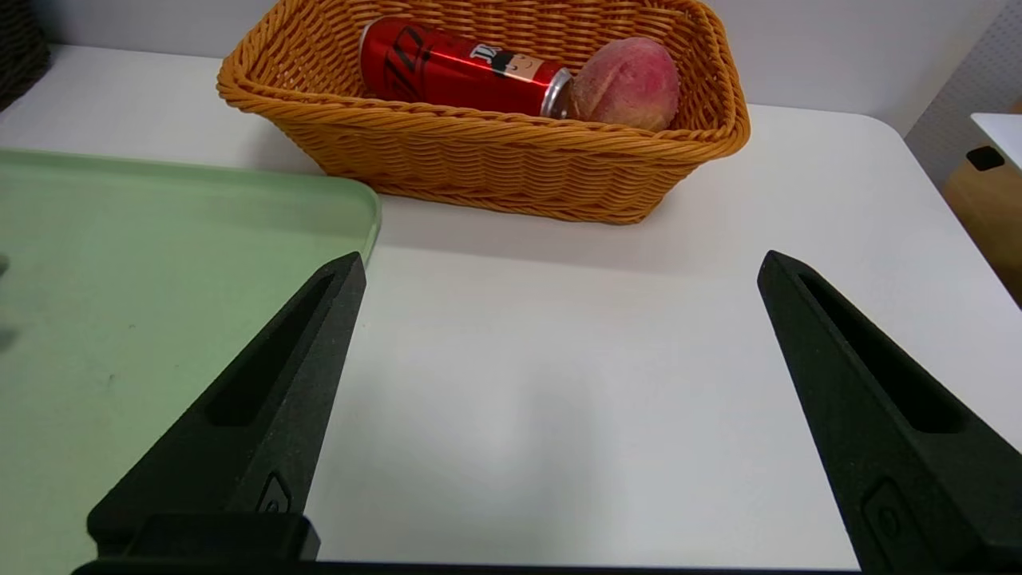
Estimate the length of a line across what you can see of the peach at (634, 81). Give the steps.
Physical size ≈ 6.7 cm
Edge pixels: (577, 73), (679, 88)
Size in pixels = √((679 − 577)² + (88 − 73)²) = 103 px
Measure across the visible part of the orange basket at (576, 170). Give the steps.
Physical size ≈ 27.1 cm
Edge pixels: (251, 111), (746, 111)
Size in pixels = 746 − 251 = 495 px
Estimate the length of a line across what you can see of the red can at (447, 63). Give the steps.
Physical size ≈ 15.6 cm
Edge pixels: (359, 54), (571, 78)
Size in pixels = √((571 − 359)² + (78 − 54)²) = 213 px
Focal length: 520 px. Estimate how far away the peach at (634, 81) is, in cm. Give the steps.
Distance = focal length × physical size ÷ size in pixels = 520 × 6.7 ÷ 103 = 33.8 cm
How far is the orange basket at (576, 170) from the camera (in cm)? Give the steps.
Distance = focal length × physical size ÷ size in pixels = 520 × 27.1 ÷ 495 = 28.5 cm
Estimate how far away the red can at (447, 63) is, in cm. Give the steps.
Distance = focal length × physical size ÷ size in pixels = 520 × 15.6 ÷ 213 = 38.1 cm
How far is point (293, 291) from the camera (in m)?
0.303
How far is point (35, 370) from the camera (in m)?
0.259
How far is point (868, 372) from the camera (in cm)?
8.8
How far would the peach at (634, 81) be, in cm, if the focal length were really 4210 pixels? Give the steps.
Distance = focal length × physical size ÷ size in pixels = 4210 × 6.7 ÷ 103 = 273.9 cm
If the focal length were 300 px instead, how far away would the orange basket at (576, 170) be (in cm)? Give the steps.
Distance = focal length × physical size ÷ size in pixels = 300 × 27.1 ÷ 495 = 16.4 cm
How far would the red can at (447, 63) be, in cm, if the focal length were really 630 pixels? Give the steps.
Distance = focal length × physical size ÷ size in pixels = 630 × 15.6 ÷ 213 = 46.1 cm
